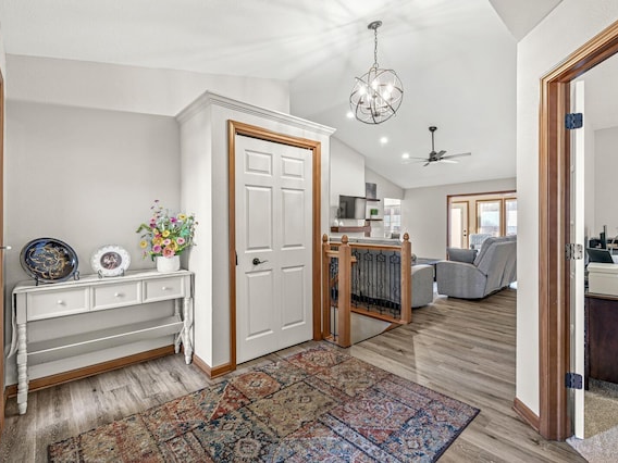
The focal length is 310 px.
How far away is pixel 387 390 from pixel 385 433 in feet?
1.63

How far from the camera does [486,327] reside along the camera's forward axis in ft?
12.3

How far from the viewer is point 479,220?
9.05 metres

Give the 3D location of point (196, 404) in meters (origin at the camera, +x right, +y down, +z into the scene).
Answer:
(-0.79, 1.23, 2.26)

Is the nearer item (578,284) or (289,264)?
(578,284)

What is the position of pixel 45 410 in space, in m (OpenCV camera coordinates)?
(-1.81, 1.23, 2.25)

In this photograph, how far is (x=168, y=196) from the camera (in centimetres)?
314

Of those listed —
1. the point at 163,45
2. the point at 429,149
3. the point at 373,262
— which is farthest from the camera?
the point at 429,149

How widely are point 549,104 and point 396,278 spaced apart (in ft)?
9.67

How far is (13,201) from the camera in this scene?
2492mm

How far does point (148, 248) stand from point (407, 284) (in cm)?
299

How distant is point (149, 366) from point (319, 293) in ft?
5.65

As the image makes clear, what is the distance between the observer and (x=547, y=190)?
1738 millimetres

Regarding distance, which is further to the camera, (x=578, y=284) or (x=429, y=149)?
(x=429, y=149)

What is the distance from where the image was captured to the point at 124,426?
2.03 m

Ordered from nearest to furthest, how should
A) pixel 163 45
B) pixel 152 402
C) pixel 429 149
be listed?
pixel 152 402 < pixel 163 45 < pixel 429 149

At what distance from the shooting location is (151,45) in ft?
8.88

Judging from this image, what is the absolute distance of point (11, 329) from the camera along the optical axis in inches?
96.8

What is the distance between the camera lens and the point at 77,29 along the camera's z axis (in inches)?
93.6

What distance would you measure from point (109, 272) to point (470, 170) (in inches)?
318

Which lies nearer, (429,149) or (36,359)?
(36,359)

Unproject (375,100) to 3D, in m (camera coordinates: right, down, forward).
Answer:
(0.80, -1.56, 3.71)

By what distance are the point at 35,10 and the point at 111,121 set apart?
87cm
